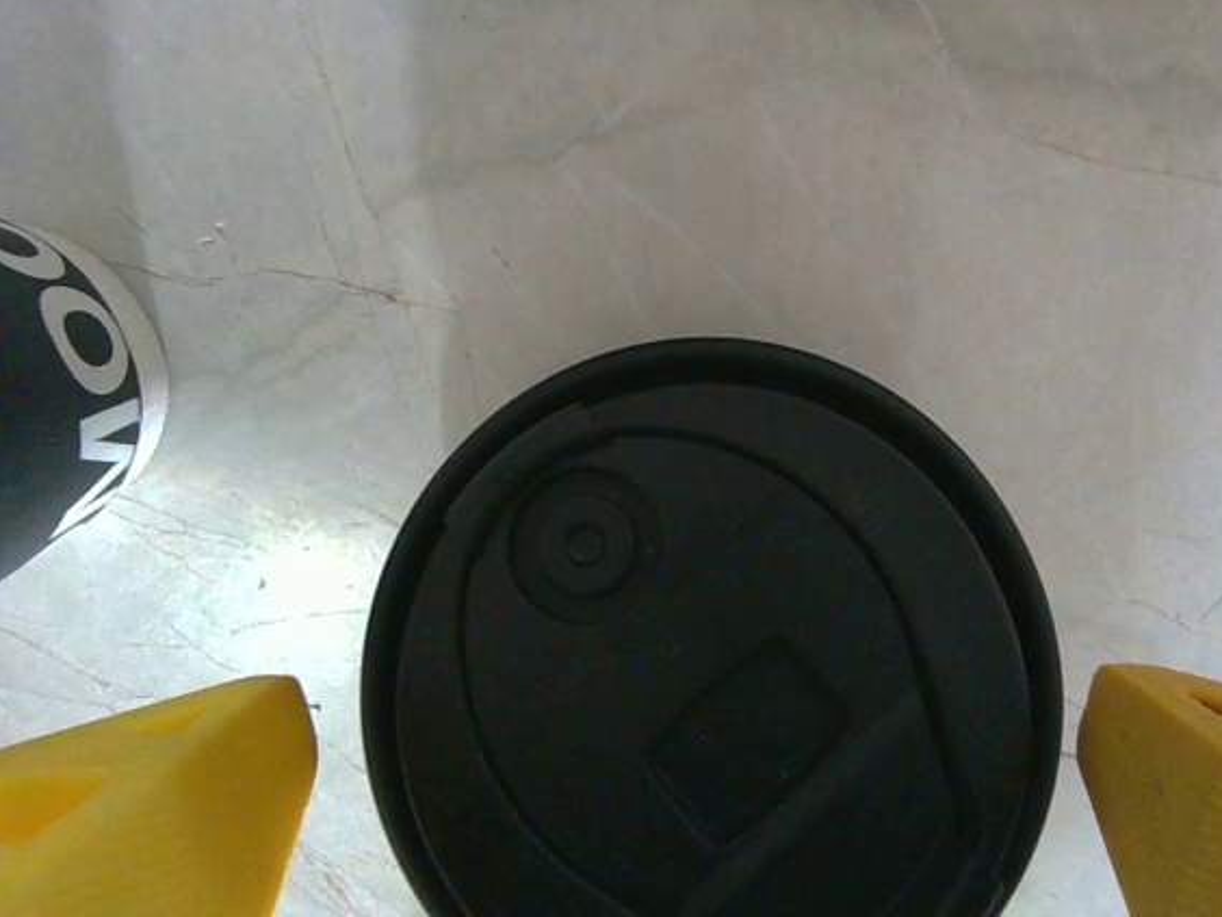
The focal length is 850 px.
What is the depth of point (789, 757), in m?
0.10
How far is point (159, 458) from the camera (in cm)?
17.6
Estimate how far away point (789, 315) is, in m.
0.17
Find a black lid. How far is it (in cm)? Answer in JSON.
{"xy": [713, 647], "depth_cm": 9.7}
